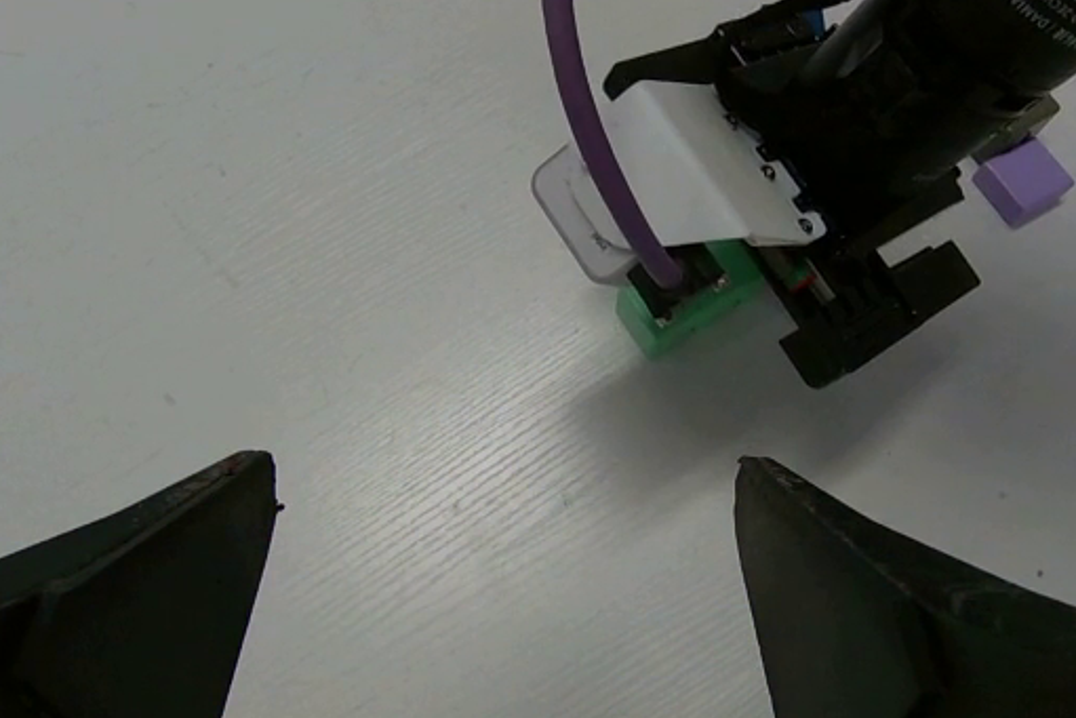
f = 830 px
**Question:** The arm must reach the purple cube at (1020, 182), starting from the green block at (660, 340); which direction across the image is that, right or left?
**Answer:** right

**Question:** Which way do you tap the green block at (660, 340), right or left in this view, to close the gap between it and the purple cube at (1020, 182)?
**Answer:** right

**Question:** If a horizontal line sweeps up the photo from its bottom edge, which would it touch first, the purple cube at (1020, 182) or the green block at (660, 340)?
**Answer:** the green block

